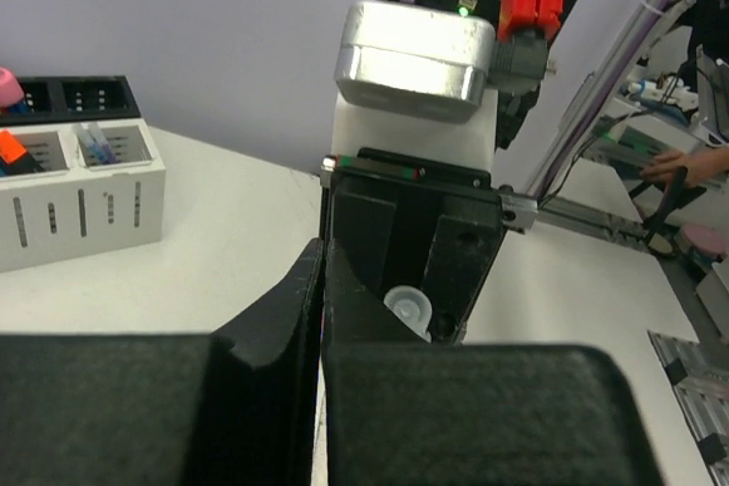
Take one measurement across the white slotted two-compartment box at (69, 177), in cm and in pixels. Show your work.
Physical span: about 16.5 cm
Endpoints: (65, 123), (77, 257)
Apparent span = sqrt((77 - 65)^2 + (257 - 123)^2) = 135 px
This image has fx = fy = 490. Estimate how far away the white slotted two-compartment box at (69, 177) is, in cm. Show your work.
Depth = focal length * physical span / apparent span = 490 * 16.5 / 135 = 59.9 cm
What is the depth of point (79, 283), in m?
0.58
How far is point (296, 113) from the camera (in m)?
0.85
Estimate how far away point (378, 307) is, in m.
0.09
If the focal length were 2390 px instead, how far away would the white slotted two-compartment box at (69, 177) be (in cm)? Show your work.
Depth = focal length * physical span / apparent span = 2390 * 16.5 / 135 = 292.1 cm
